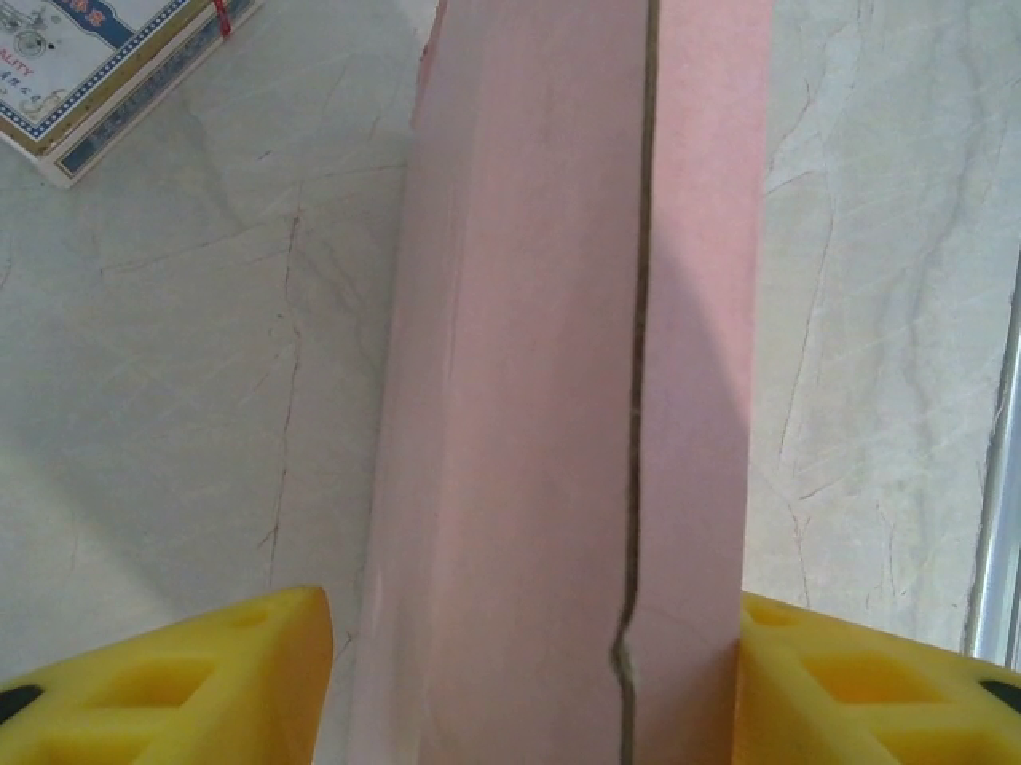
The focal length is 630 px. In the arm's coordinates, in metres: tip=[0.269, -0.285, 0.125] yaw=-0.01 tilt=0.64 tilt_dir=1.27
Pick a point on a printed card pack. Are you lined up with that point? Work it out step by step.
Printed card pack: pixel (96, 66)
Going straight down, the gripper lands at: (506, 621)
Error right in the image ≈ -0.097 m
Error up in the image ≈ 0.135 m
Image right, in the arm's axes = (cos(yaw), sin(yaw)) = (cos(-0.01), sin(-0.01)) = (1.000, -0.010)
Image up, in the arm's axes = (-sin(yaw), cos(yaw)) = (0.010, 1.000)
Move = error right × image right + error up × image up = -0.097 × (1.000, -0.010) + 0.135 × (0.010, 1.000) = (-0.096, 0.136) m
New position = tip + move = (0.269, -0.285) + (-0.096, 0.136) = (0.173, -0.149) m
Length of the move = √((-0.096)² + 0.136²) = 0.166 m
Lined up (within 0.02 m)? 0.166 ≥ 0.02, so no
